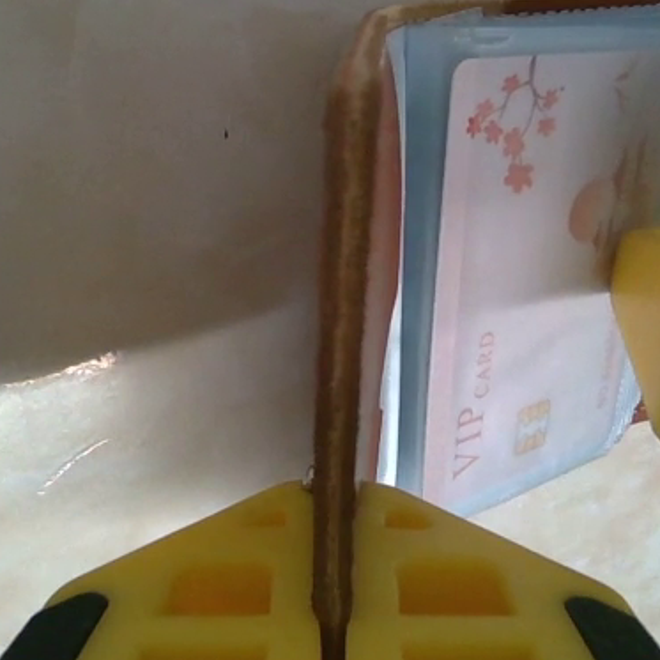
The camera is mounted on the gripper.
**In the approach direction, what's the distance between the fingertips and the pale credit card at [537, 246]? Measure in cm. Leave out the unit.**
4.7

**To aim at the pale credit card at [537, 246], must I shift up or down in what my camera sees?**
up

**does the tool need to go right to center on the pale credit card at [537, 246]**
Yes.

